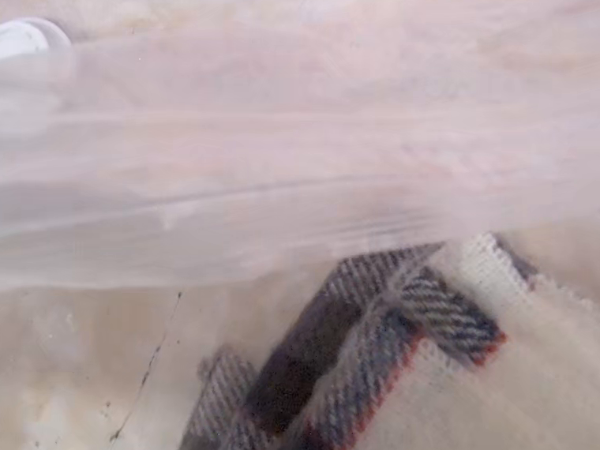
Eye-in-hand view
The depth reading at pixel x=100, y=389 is 19.4 cm.
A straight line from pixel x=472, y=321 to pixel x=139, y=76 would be 18.2 cm long.
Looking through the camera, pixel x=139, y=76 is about 24.6 cm away.
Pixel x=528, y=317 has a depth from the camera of 13.7 cm.
